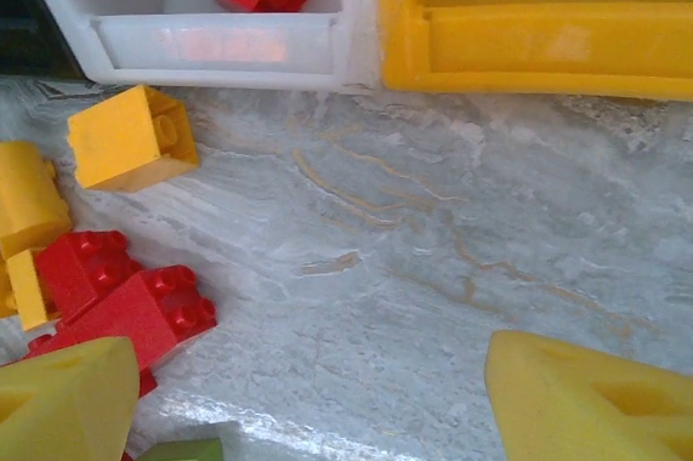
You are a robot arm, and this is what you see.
Prompt: So how far away from us is the yellow lego located at [130, 141] in this picture? Answer in millimeters. A rough figure will do. Digits only.
Response: 186

Prompt: What distance separates the yellow brick located at [26, 210] from the camera? Answer in millimeters. A rough figure will do. Digits only.
Response: 203

Prompt: width of the yellow lego located at [130, 141]? Answer in millimeters. A rough figure will do. Digits only.
Response: 49

